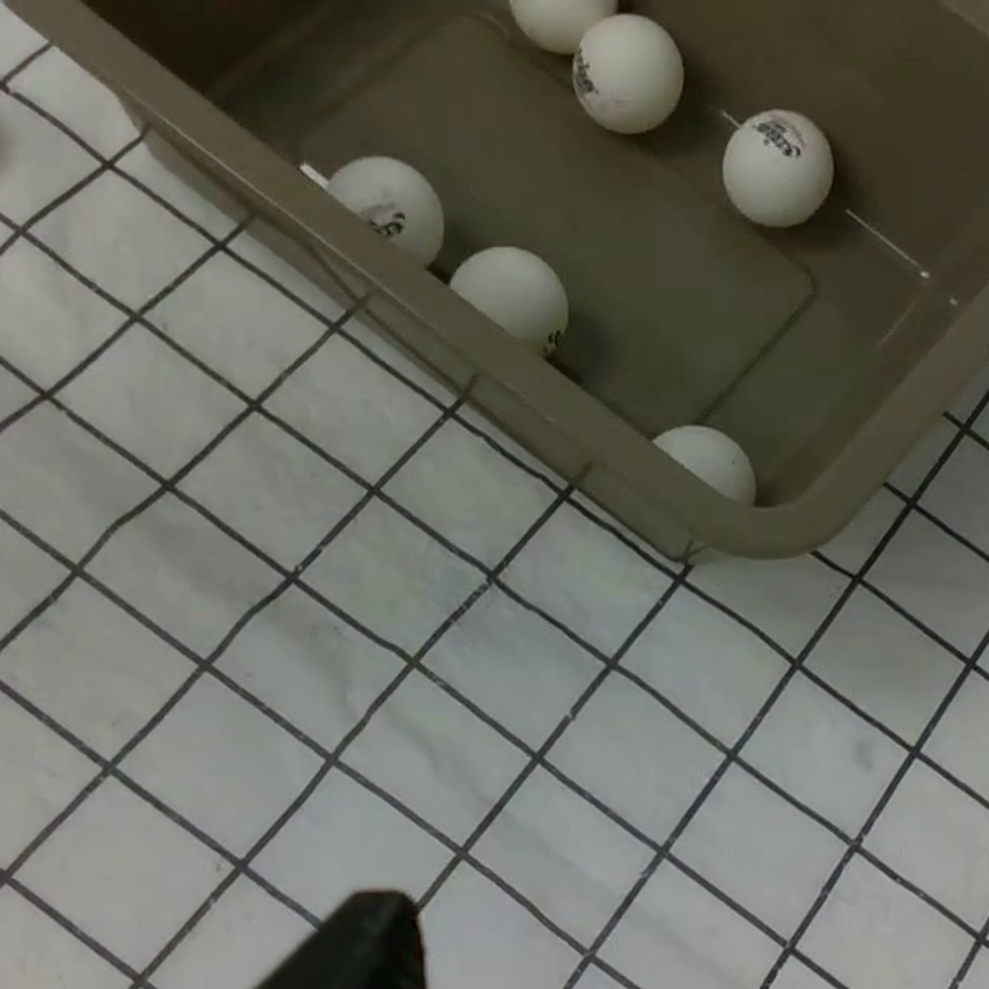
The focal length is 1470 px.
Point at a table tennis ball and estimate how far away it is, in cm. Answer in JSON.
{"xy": [627, 67], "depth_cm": 53.5}
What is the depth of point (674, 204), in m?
0.549
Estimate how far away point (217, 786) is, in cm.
43.7
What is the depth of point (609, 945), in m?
0.445
